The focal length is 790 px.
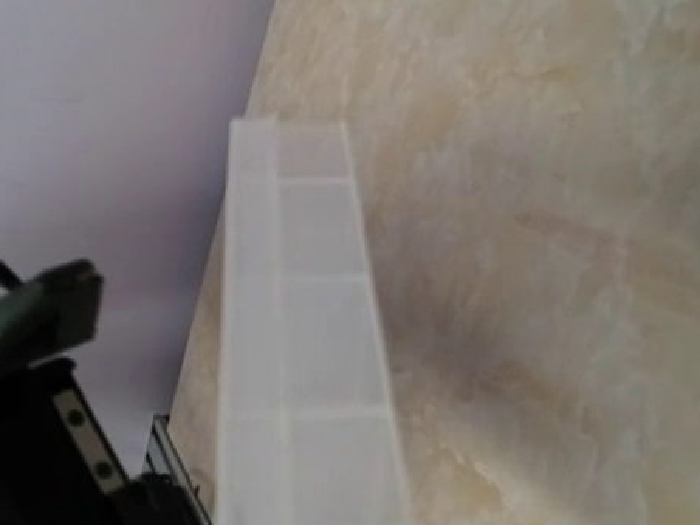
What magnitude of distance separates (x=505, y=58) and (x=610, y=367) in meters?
0.160

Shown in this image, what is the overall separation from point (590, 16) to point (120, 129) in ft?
1.612

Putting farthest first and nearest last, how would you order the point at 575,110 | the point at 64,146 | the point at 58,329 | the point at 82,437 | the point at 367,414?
the point at 64,146, the point at 575,110, the point at 82,437, the point at 58,329, the point at 367,414

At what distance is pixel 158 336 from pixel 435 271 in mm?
450

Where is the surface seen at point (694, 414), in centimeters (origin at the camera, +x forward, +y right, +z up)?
(23.8, 10.9, -4.8)

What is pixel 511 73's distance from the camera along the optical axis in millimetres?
355

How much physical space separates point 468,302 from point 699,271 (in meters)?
0.125

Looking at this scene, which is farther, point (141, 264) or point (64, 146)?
point (141, 264)

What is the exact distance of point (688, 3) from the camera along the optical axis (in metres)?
0.267

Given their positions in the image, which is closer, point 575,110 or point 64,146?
point 575,110

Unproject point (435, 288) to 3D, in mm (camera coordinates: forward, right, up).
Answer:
(381, 42, -13)

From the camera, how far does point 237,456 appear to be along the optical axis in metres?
0.092

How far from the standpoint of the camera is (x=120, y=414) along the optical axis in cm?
77.1

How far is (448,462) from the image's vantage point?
34.6cm

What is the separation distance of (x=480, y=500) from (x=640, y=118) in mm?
166

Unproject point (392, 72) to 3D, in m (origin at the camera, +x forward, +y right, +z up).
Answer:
(0.459, 0.025, 0.112)

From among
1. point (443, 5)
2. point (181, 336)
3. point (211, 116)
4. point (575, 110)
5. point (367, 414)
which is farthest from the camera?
point (181, 336)

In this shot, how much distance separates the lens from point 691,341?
0.803 ft

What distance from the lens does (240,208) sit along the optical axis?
129mm

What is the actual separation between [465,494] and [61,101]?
20.29 inches

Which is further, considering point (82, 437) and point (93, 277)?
point (82, 437)

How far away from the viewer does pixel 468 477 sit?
33.2 centimetres

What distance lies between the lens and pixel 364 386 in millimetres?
99
